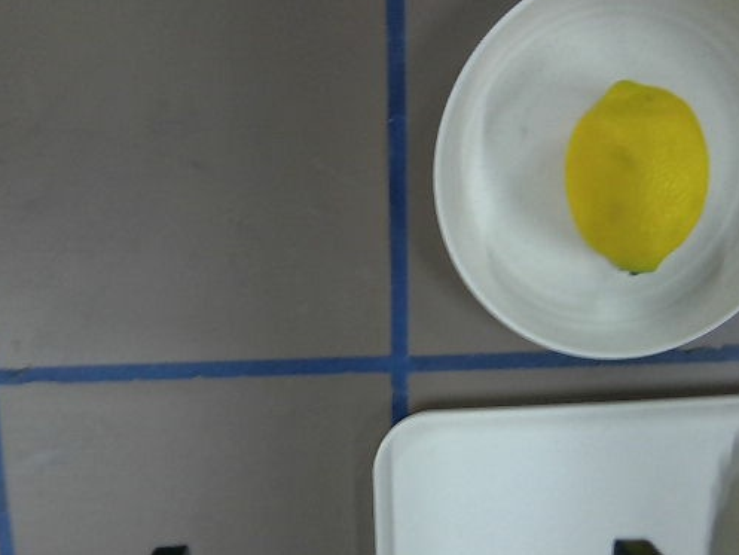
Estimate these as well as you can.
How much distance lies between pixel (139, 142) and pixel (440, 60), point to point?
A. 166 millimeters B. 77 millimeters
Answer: A
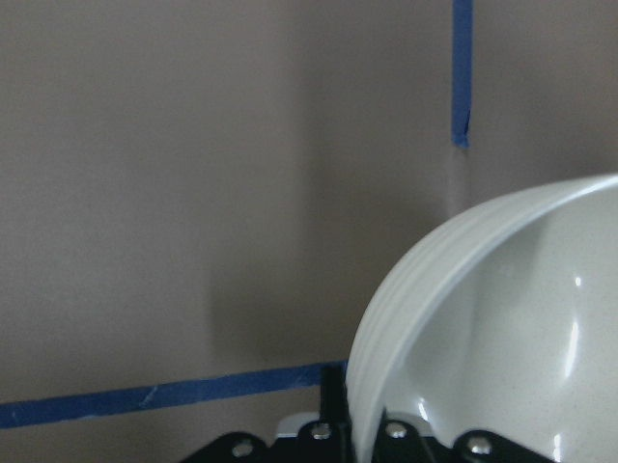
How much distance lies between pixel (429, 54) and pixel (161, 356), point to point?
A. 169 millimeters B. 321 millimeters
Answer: A
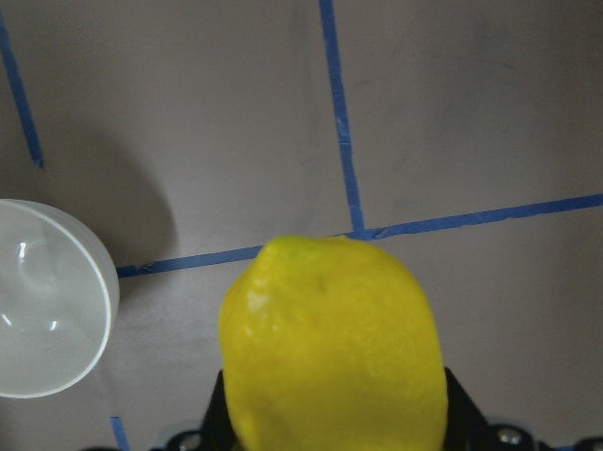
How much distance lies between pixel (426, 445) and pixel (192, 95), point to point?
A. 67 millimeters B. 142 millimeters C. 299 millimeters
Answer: C
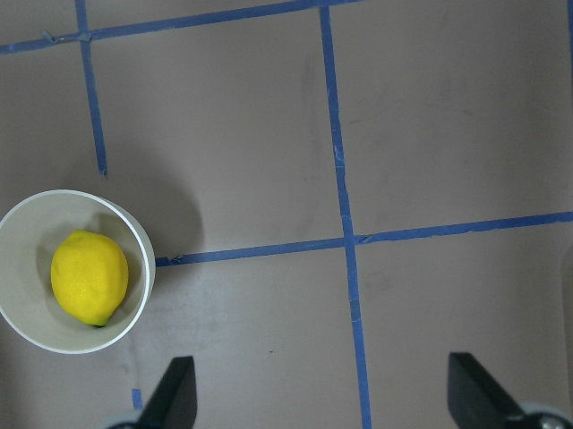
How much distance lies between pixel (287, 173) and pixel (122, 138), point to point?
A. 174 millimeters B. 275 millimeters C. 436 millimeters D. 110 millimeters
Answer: A
